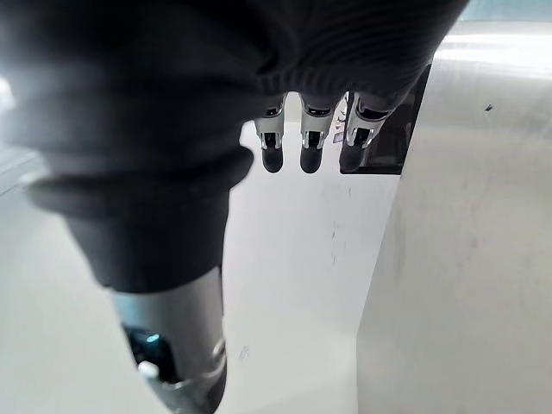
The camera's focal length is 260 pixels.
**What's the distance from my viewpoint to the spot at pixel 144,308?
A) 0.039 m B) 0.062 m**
B

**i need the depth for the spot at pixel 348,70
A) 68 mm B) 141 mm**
A

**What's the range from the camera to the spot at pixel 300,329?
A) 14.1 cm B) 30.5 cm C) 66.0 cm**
C

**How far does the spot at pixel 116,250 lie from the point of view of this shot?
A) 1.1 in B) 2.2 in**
B

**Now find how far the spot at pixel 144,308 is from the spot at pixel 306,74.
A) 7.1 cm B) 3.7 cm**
A

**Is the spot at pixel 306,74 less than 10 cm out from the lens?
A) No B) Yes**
B

